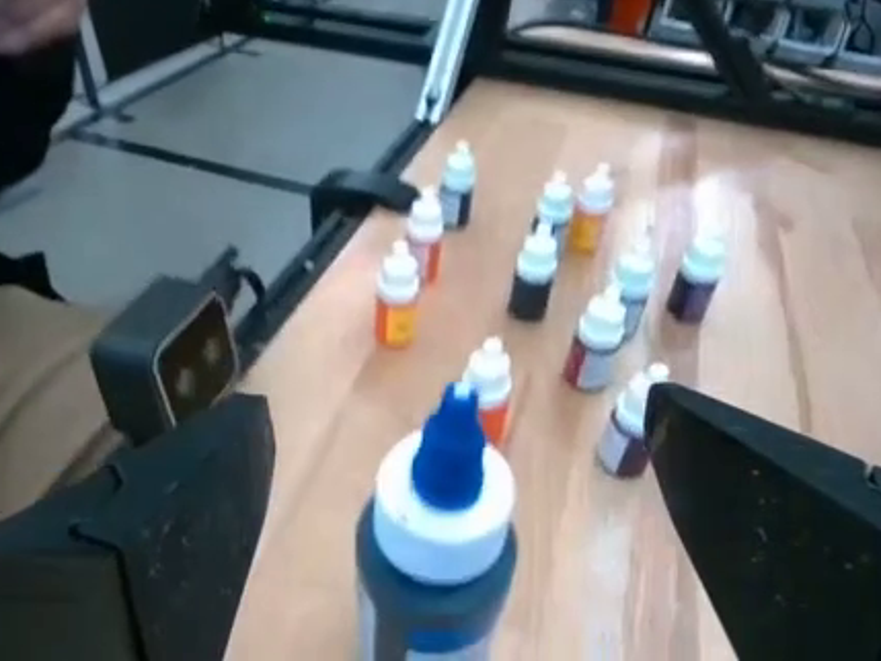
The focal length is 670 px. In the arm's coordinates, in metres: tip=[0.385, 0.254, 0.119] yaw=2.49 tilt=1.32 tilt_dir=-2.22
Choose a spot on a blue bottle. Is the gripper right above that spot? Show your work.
Blue bottle: pixel (434, 571)
Spot straight below the gripper: (457, 471)
Gap right in the picture ~ -0.004 m
Gap up in the picture ~ -0.005 m
Picture right, in the arm's axes = (cos(yaw), sin(yaw)) = (cos(2.49), sin(2.49)) = (-0.795, 0.606)
Picture up, in the arm's axes = (-sin(yaw), cos(yaw)) = (-0.606, -0.795)
Move = gap right * picture right + gap up * picture up = -0.004 * (-0.795, 0.606) + (-0.005) * (-0.606, -0.795) = (0.006, 0.002) m
New position = tip + move = (0.385, 0.254) + (0.006, 0.002) = (0.391, 0.256) m
Length of the move = sqrt(0.006**2 + 0.002**2) = 0.006 m
Lined up (within 0.02 m)? 0.006 < 0.02, so yes
